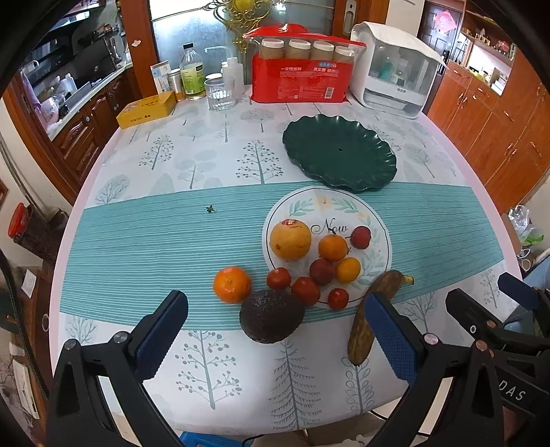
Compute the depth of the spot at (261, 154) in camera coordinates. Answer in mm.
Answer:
398 mm
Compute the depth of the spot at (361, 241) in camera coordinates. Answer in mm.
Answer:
282 mm
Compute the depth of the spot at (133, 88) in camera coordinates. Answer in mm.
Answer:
1393 mm
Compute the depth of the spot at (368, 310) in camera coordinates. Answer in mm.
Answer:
104 mm
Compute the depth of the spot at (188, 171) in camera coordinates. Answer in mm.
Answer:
372 mm
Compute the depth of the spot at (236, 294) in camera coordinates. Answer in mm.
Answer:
234 mm
